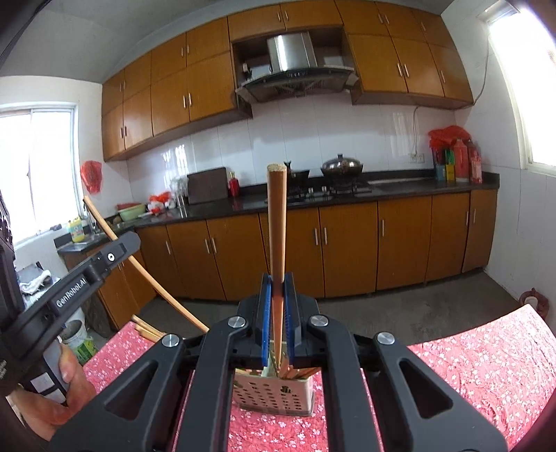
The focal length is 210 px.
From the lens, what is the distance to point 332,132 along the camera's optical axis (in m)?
1.656

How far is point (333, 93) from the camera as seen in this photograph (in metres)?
1.559

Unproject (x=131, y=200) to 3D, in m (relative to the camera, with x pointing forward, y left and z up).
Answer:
(2.135, 1.754, 0.302)

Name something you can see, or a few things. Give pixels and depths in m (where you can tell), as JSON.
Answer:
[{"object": "red flowered cloth", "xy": [469, 365]}, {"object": "kitchen counter", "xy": [348, 198], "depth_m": 1.243}]

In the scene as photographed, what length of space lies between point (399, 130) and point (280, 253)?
1997mm

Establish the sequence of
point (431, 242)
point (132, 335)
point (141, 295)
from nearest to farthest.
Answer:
point (132, 335), point (431, 242), point (141, 295)

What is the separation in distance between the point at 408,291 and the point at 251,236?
4.079 ft

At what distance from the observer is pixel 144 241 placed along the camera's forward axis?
1.584m

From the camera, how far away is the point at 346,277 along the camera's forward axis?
55.16 inches

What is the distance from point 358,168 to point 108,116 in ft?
8.143

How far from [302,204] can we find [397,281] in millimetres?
906

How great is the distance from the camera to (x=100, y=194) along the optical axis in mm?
1653

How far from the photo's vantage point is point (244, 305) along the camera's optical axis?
0.305ft

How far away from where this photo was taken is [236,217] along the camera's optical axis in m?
1.382

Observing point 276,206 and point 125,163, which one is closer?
point 276,206

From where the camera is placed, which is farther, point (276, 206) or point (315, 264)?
point (315, 264)

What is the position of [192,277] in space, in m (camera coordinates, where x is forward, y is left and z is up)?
(1.588, 0.678, -0.410)

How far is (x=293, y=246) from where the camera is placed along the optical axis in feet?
4.549
